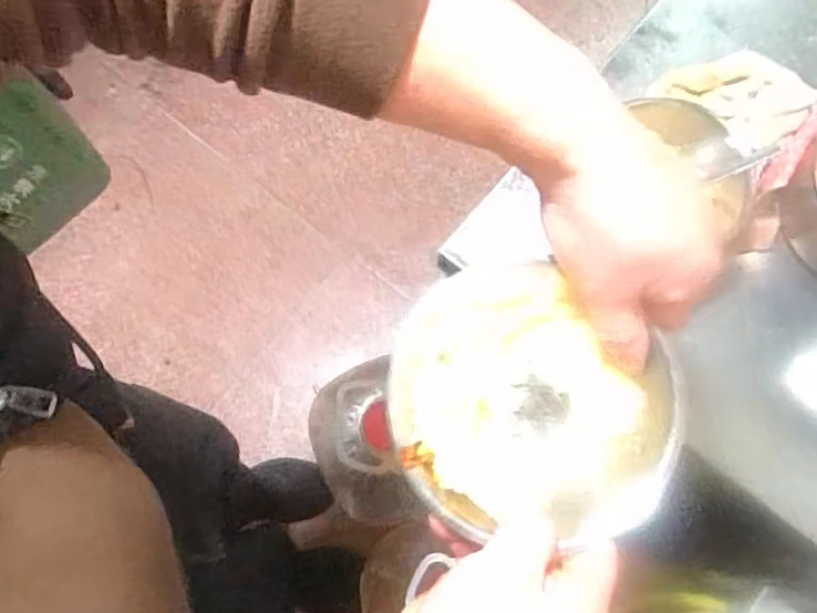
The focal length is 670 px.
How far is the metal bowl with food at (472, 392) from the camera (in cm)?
36.0
